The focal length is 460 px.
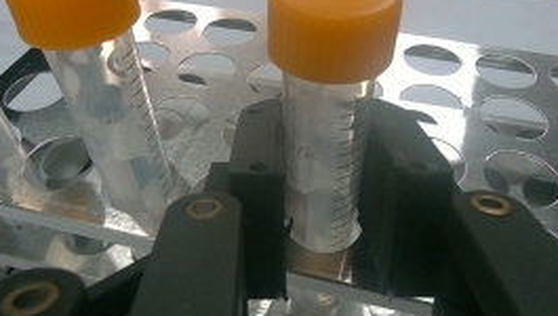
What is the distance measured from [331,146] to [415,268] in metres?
0.028

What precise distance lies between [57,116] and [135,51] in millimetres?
55

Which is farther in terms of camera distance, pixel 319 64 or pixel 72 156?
pixel 72 156

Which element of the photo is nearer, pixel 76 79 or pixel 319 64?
pixel 319 64

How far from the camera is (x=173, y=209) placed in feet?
0.242

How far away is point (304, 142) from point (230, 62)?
0.261 feet

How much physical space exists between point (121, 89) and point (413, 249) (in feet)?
0.205

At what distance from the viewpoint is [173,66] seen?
14.4 centimetres

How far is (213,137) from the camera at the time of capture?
0.404 feet

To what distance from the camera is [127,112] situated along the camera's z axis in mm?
93

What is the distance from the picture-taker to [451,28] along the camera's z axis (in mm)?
294

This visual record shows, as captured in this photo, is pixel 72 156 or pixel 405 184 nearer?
pixel 405 184

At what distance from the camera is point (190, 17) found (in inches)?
6.64

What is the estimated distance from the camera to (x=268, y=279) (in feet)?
0.278

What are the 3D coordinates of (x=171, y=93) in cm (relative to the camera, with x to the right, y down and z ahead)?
(-3.2, -1.9, 13.5)

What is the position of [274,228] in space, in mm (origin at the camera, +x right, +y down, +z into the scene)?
(-1, 12, 80)

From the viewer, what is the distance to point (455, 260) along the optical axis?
7.6cm
